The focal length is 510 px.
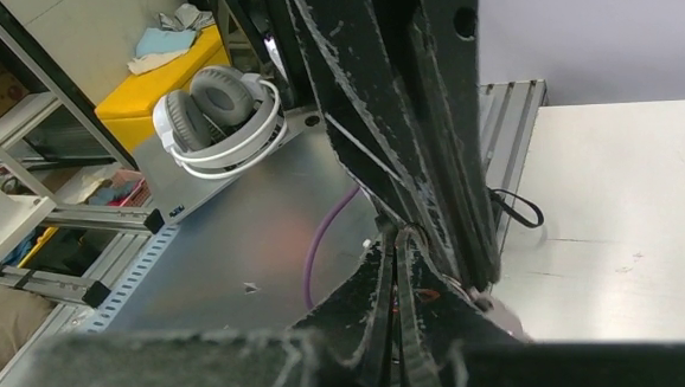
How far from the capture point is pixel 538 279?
0.450 m

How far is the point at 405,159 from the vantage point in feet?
0.479

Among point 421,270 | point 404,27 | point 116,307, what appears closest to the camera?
point 421,270

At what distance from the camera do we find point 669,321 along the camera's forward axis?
375 mm

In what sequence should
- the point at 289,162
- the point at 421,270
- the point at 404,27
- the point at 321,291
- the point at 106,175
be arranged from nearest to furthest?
the point at 421,270 → the point at 404,27 → the point at 321,291 → the point at 289,162 → the point at 106,175

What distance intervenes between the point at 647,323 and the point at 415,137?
346 millimetres

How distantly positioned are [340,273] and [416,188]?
0.424 meters

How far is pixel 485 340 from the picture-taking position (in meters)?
0.072

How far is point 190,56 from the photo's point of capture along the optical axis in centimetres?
249.2

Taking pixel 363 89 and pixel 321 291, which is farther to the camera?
pixel 321 291

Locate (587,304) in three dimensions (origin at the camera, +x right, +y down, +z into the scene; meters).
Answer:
(0.207, 0.094, 0.413)

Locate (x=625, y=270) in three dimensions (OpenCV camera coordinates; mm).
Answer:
(245, 67, 419)

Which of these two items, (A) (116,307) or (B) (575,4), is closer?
(B) (575,4)

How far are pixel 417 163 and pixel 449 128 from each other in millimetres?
14

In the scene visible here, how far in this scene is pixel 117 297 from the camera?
2.270 ft

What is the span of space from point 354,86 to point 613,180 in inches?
17.35

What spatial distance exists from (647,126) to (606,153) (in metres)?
0.059

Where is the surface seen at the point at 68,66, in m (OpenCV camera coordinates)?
(-1.216, -0.569, 2.414)

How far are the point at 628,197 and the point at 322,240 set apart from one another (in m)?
0.334

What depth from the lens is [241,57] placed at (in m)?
0.862

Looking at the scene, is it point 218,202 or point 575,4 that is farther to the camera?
point 218,202

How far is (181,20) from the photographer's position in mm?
2692

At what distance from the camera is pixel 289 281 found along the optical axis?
584 millimetres
